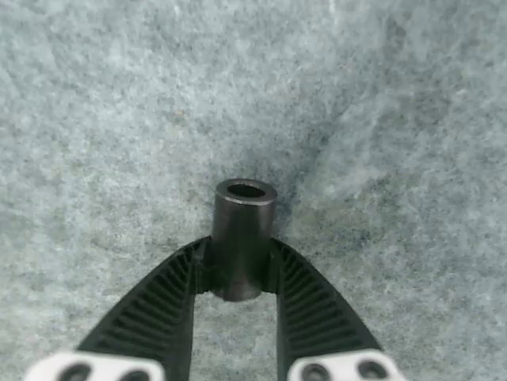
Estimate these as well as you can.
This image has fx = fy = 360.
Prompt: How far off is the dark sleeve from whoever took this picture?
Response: Approximately 0.099 m.

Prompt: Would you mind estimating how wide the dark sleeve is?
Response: I'd estimate 0.017 m.

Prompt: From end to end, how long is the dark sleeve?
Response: It comes to about 0.039 m.

